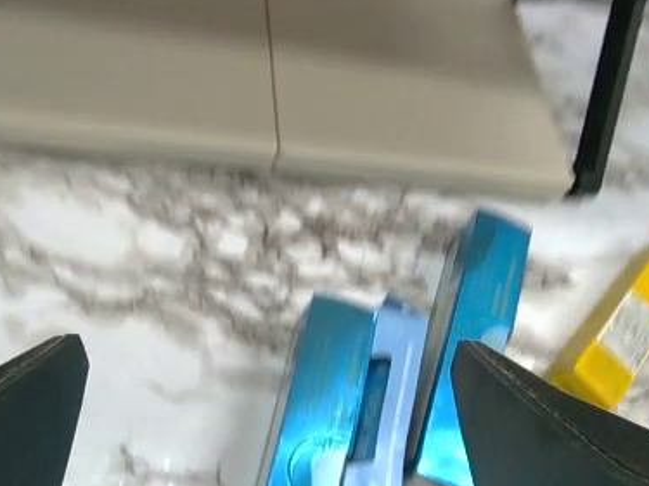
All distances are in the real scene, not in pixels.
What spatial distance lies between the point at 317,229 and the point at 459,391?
0.32 meters

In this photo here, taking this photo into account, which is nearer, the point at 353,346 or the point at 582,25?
the point at 353,346

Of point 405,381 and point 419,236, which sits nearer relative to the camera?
point 405,381

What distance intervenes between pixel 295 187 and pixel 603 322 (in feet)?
0.74

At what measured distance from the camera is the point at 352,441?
1.150ft

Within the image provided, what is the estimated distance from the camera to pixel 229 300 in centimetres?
41.6

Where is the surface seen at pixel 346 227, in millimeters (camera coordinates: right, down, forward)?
(15, -10, 470)

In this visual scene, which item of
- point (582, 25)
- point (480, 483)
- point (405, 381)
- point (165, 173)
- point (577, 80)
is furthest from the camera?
point (582, 25)

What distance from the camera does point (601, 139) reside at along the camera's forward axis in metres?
0.53

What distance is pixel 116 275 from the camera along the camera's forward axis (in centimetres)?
40.1

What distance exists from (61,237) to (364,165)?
20.4 centimetres

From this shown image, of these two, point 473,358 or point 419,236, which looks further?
point 419,236

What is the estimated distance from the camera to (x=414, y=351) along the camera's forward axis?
1.272 ft

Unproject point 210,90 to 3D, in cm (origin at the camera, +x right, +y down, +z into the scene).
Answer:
(-7.7, -10.2, 45.8)

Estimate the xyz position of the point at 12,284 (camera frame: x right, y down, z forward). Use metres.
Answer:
(-0.179, 0.024, 0.379)

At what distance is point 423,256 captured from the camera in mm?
478

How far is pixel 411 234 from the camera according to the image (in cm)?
48.5

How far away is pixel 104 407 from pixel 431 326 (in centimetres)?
20.6

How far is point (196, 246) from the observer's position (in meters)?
0.43

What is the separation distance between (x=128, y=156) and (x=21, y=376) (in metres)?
0.34

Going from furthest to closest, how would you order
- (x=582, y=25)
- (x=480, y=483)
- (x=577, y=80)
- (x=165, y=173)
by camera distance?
(x=582, y=25)
(x=577, y=80)
(x=165, y=173)
(x=480, y=483)

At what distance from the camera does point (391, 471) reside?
0.35 meters

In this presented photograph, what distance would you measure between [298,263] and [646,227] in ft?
0.99
